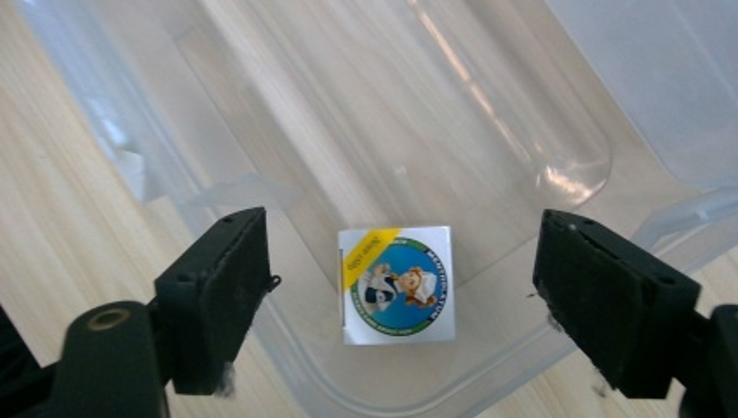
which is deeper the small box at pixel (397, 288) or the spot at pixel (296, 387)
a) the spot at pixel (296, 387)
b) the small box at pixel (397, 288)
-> a) the spot at pixel (296, 387)
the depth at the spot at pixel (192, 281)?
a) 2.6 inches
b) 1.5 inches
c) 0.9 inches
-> a) 2.6 inches
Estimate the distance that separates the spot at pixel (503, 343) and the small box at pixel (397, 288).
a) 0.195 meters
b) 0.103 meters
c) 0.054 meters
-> b) 0.103 meters
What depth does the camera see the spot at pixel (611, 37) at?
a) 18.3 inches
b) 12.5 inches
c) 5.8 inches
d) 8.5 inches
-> d) 8.5 inches
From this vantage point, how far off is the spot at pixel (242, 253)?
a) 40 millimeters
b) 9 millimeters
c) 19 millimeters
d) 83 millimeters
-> d) 83 millimeters
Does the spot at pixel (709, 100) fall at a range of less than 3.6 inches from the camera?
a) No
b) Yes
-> a) No
